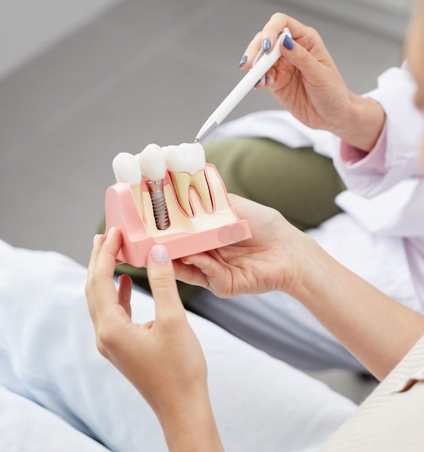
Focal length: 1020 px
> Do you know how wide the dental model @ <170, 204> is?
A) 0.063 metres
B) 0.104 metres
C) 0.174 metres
B)
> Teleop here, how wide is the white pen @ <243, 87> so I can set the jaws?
0.010 metres
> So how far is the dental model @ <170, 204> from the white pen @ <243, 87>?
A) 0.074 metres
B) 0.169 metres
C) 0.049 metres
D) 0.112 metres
D)
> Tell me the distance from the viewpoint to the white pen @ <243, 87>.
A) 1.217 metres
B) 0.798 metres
B)
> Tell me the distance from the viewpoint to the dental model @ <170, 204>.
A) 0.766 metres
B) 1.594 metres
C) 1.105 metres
A)
